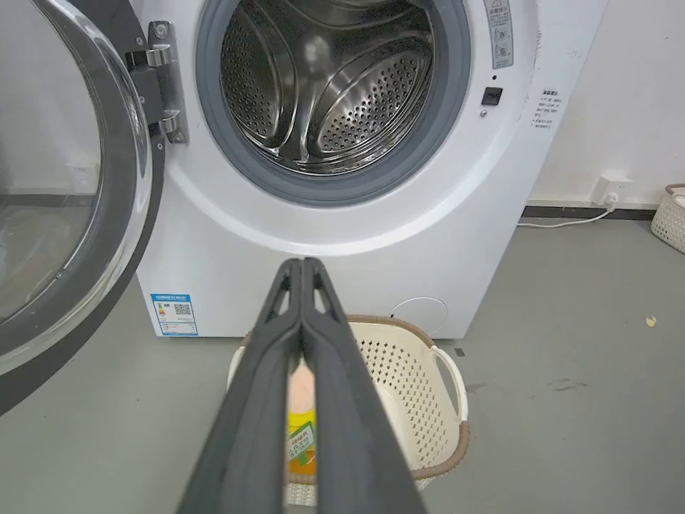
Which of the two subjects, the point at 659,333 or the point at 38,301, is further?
the point at 659,333

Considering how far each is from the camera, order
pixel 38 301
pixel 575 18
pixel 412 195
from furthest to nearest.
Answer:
1. pixel 412 195
2. pixel 575 18
3. pixel 38 301

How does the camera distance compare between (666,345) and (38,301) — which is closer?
(38,301)

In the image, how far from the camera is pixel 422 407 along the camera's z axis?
556mm

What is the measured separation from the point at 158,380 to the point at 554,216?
1.267 metres

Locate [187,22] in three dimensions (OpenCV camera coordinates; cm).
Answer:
(-17.8, -26.9, 37.0)

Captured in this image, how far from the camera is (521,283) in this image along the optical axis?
944mm

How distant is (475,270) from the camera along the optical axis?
615 mm

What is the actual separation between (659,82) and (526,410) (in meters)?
1.009

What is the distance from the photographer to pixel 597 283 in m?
0.973

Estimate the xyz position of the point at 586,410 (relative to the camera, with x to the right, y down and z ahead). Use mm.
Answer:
(441, 278, 665)

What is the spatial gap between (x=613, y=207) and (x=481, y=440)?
989 mm

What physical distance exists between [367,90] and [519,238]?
680mm

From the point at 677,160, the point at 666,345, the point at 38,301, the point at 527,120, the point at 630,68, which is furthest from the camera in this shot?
the point at 677,160

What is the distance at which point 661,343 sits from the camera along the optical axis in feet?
2.675

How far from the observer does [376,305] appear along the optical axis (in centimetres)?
64.2

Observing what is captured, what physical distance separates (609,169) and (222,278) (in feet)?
4.064

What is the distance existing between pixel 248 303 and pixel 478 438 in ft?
1.463

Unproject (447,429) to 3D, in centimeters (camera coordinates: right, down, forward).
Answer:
(13.5, 22.7, 47.5)

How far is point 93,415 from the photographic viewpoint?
54.1cm

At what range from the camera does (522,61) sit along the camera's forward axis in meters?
0.434

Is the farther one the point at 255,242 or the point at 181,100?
the point at 255,242

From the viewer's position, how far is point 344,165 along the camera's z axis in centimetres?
53.4
